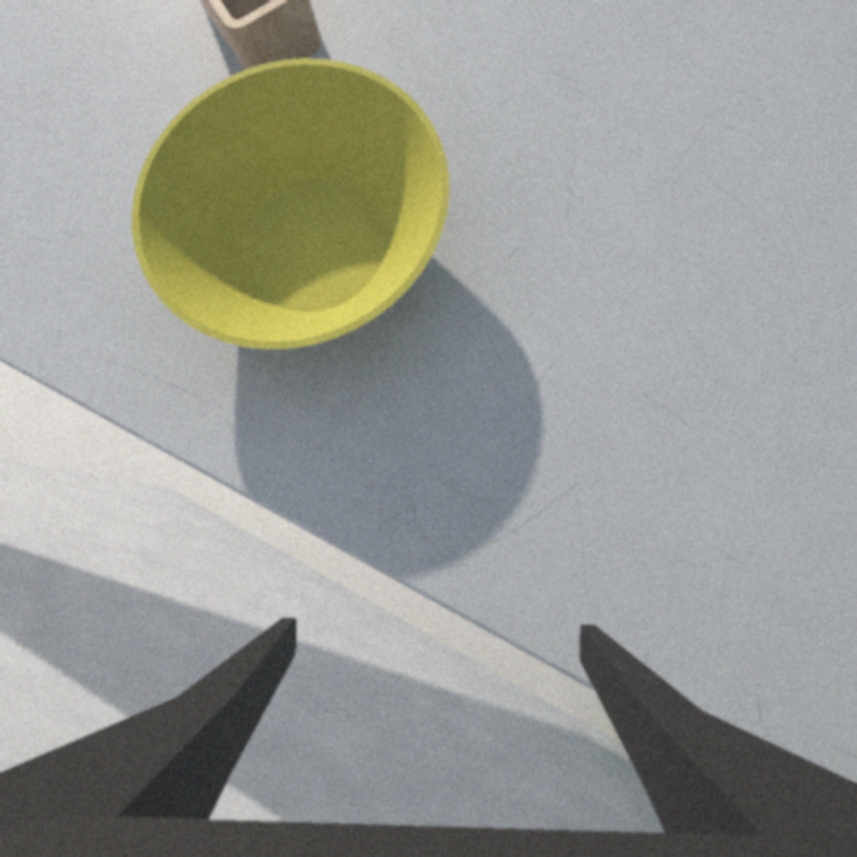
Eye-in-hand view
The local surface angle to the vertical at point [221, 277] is 39 degrees.
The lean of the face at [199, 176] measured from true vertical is 38 degrees.
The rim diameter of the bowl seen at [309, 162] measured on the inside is 123mm.
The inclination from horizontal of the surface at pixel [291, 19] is 90 degrees.
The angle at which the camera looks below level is 77 degrees.
